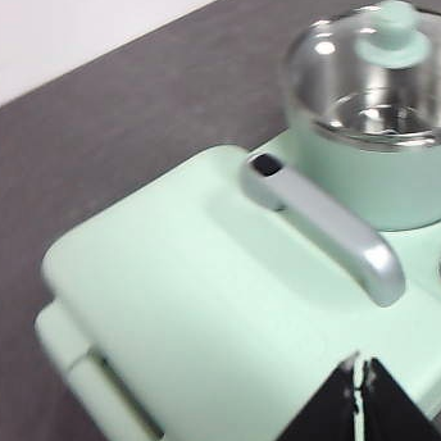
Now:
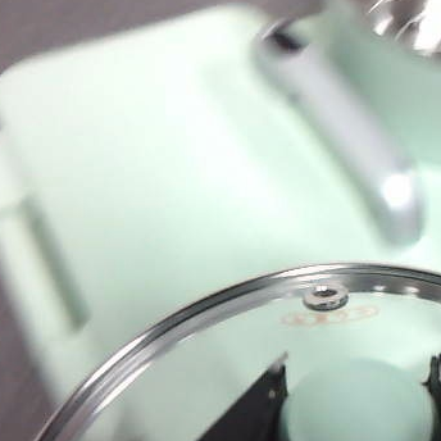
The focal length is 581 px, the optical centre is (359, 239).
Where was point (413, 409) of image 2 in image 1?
moved
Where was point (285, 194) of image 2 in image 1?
[292, 284]
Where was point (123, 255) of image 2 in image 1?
[182, 365]
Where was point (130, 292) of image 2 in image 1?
[194, 393]
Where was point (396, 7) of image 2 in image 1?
[342, 111]
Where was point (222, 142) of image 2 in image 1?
[233, 257]
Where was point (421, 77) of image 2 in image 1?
[373, 168]
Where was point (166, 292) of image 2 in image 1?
[222, 385]
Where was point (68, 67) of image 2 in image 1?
[97, 230]
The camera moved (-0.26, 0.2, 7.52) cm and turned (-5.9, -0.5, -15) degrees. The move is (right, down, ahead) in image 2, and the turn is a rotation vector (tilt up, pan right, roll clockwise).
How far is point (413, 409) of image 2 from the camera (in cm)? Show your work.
Same point in image 1: it moved, so can't triangulate
Depth by eye ≈ 9.9 cm
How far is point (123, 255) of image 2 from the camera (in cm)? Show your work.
Same point in image 1: (182, 365)
Lens distortion: small
Corrected for the turn = (182, 365) rotated by (5.9, 0.5, 15) degrees = (171, 256)
Shift in x = 171 − 123 = 48 px
Pixels from centre = 171 − 359 = -188 px
Depth = (focal length × move right − pixels from centre × move ahead) ÷ shift = (581 × (-0.26) − (-188) × 7.52) ÷ 48 = (-151.06 − (-1413.76)) ÷ 48 = 1262.7 ÷ 48 = 26.3 cm
